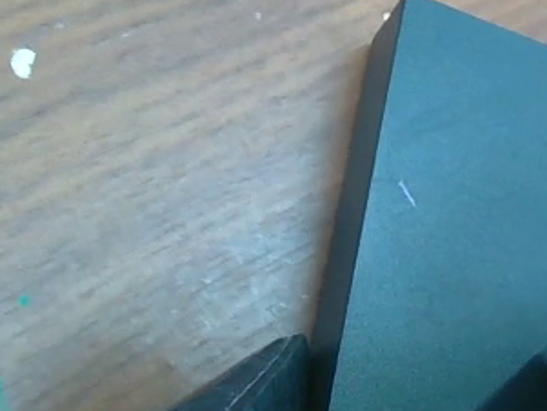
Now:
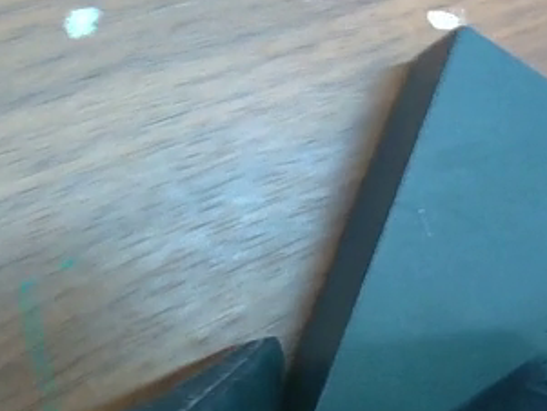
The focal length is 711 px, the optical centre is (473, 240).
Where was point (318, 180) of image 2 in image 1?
[281, 192]
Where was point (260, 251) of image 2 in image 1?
[224, 270]
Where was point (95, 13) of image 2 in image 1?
[37, 52]
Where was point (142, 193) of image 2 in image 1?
[97, 223]
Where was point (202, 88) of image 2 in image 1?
[151, 114]
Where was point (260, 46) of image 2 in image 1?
[208, 67]
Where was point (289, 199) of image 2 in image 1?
[250, 215]
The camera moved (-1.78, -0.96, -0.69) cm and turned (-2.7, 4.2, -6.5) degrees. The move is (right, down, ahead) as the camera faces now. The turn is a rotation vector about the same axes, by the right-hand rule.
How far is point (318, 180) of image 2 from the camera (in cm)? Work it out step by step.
In image 1: (281, 192)
Lens distortion: small
With the camera's turn undone = (281, 192) rotated by (2.7, -4.2, 6.5) degrees = (232, 132)
Shift in x = 232 - 318 = -86 px
Pixels from centre = 232 - 473 = -241 px
Depth = (focal length × move right - pixels from centre × move ahead) / shift = (711 × (-1.78) - (-241) × (-0.69)) / (-86) = (-1265.58 - 166.29) / (-86) = -1431.87 / (-86) = 16.6 cm
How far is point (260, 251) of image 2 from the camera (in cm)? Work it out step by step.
In image 1: (224, 270)
Lens distortion: small
With the camera's turn undone = (224, 270) rotated by (2.7, -4.2, 6.5) degrees = (164, 205)
Shift in x = 164 - 260 = -96 px
Pixels from centre = 164 - 473 = -309 px
Depth = (focal length × move right - pixels from centre × move ahead) / shift = (711 × (-1.78) - (-309) × (-0.69)) / (-96) = (-1265.58 - 213.21) / (-96) = -1478.79 / (-96) = 15.4 cm
